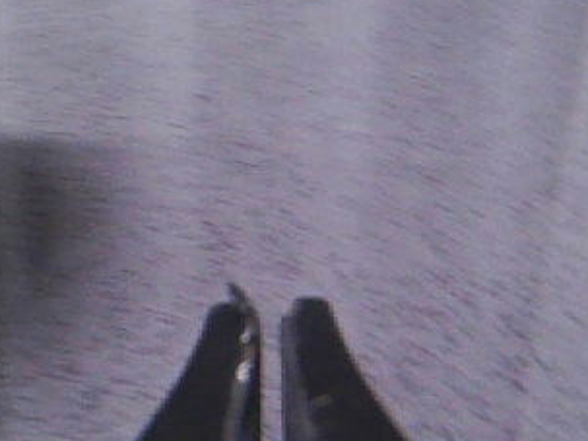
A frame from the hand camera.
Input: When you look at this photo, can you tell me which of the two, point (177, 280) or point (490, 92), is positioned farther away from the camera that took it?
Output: Point (490, 92)
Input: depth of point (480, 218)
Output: About 31.7 centimeters
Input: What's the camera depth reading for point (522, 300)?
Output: About 27.9 centimeters
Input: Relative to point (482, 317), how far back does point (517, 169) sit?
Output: About 7.7 centimeters
